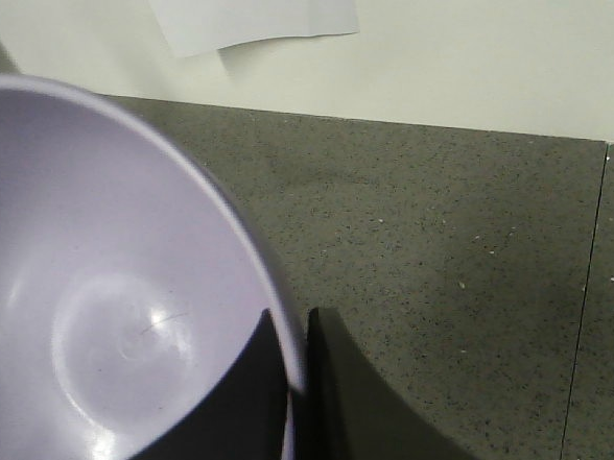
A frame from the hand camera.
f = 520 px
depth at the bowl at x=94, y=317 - 15.7 cm
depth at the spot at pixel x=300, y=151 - 58.5 cm
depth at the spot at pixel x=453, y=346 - 40.2 cm
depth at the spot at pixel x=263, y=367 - 8.9 cm
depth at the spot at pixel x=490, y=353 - 39.2 cm
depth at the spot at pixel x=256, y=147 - 60.9 cm
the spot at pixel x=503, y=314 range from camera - 40.8 cm
